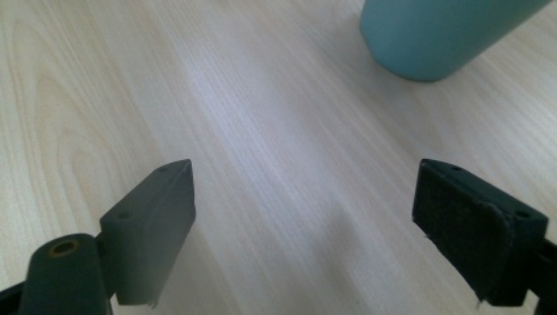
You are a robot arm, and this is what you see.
<question>Tell me how far into the scene the spot at pixel (377, 214) sits, measured from the camera. No need to be exact. Tell me briefly.</question>
<answer>14 centimetres, roughly.</answer>
<question>Looking at this photo, what's the depth of the spot at pixel (372, 290)? No need to be exact. Tell me briefly.</question>
<answer>Somewhere near 13 centimetres.</answer>
<question>Given 20 centimetres, is the spot at pixel (40, 211) nearer the camera than that?</question>
<answer>yep</answer>
<question>Let me know the depth of the spot at pixel (430, 185). No need to be exact. Tell me briefly.</question>
<answer>The spot at pixel (430, 185) sits about 9 centimetres away.</answer>
<question>The spot at pixel (214, 292) is how far from the camera? No need to be exact. Tell me briefly.</question>
<answer>12 centimetres.</answer>
<question>Say the depth of the spot at pixel (371, 271). No need to be exact. Tell me briefly.</question>
<answer>Around 13 centimetres.</answer>
<question>quick q: the spot at pixel (37, 160) under 20 centimetres from the cam?</question>
<answer>yep</answer>
